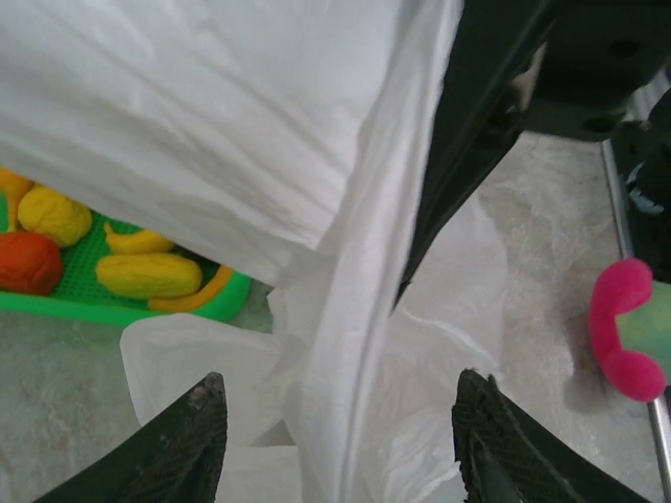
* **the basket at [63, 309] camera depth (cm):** 36.0
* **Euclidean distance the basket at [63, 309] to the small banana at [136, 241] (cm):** 11.7
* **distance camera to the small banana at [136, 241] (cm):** 45.7
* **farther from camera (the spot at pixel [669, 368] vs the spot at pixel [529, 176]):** spot at pixel [529, 176]
